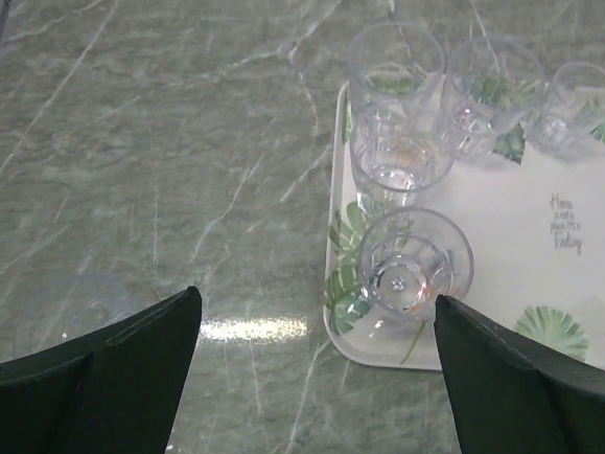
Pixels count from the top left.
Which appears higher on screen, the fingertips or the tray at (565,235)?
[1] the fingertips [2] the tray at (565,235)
2
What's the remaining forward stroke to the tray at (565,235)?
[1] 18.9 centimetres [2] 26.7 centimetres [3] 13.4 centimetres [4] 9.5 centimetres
1
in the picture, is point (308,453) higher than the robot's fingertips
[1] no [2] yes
1
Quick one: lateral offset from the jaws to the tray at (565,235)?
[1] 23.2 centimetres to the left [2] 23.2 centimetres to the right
2
